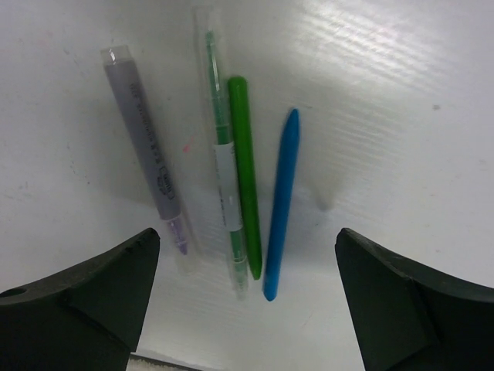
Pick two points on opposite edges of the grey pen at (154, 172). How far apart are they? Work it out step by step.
True size ≈ 12.4 cm
Edges: (113, 47), (187, 270)
Size in pixels = sqrt((187 - 113)^2 + (270 - 47)^2) = 235 px
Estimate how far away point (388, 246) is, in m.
0.170
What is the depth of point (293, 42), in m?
0.120
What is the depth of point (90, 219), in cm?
16.7
